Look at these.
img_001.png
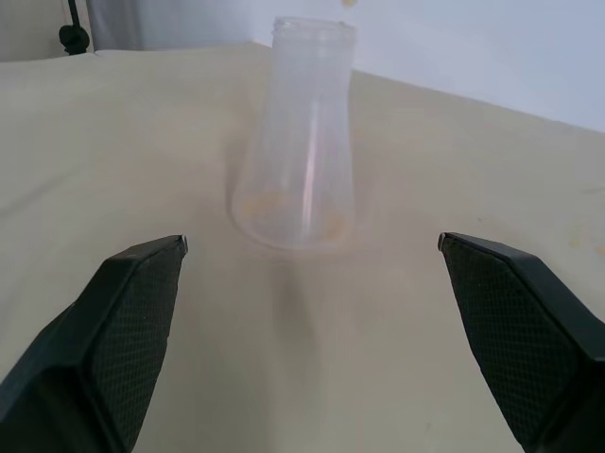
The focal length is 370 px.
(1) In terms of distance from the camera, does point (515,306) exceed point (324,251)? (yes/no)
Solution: No.
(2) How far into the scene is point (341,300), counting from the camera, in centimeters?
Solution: 20.8 cm.
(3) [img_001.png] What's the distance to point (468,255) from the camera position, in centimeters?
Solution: 8.8 cm.
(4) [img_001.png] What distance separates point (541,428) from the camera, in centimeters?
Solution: 6.3 cm.
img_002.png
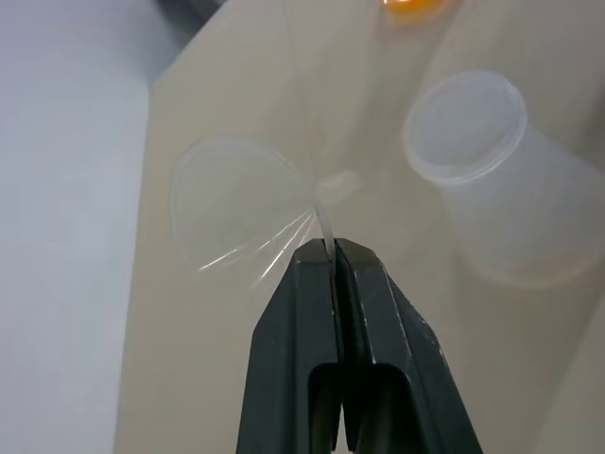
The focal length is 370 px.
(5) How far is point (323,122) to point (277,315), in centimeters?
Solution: 31.1 cm.
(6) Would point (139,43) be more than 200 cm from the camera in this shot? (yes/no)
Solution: No.
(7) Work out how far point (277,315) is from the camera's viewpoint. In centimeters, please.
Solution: 6.5 cm.
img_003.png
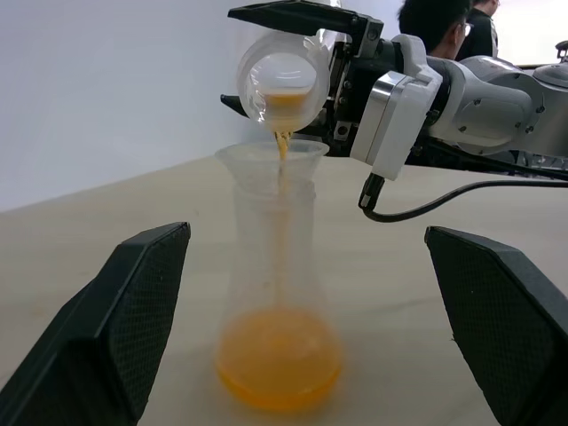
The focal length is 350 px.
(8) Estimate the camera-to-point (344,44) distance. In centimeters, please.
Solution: 20.3 cm.
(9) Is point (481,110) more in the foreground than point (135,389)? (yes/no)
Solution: No.
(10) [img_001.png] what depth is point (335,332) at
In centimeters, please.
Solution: 18.9 cm.
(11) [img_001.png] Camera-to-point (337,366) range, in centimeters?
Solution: 17.2 cm.
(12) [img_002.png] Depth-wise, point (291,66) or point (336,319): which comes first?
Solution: Point (336,319).
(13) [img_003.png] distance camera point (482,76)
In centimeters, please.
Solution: 21.7 cm.
